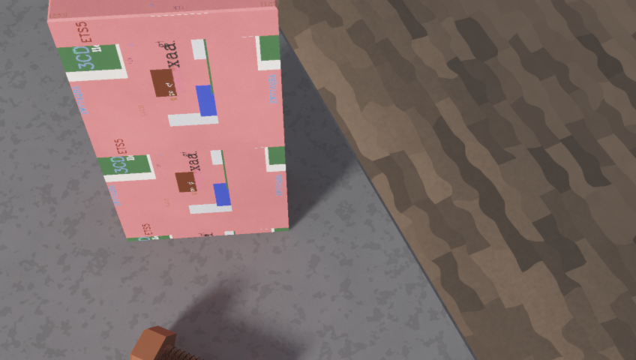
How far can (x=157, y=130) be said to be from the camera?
42.1cm

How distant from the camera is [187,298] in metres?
0.492

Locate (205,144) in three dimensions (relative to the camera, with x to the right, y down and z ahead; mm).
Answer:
(-51, -16, 434)

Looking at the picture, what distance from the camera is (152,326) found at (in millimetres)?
485

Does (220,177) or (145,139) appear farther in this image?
(220,177)

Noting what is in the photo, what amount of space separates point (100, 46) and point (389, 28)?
3.949 ft

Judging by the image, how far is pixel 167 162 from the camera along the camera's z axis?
1.457 feet

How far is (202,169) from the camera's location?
45.2 centimetres

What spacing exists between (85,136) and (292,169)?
119 mm

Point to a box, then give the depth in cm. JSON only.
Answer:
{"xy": [181, 111], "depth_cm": 41.0}

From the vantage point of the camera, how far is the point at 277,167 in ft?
1.494

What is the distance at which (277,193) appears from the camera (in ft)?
1.562

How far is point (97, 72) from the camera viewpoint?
38.3cm

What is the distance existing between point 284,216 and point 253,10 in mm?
161

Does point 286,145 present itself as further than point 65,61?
Yes

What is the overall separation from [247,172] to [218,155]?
0.021m

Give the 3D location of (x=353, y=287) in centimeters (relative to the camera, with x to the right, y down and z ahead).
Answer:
(1.8, 5.5, 49.6)

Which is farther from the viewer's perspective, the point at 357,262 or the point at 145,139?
the point at 357,262
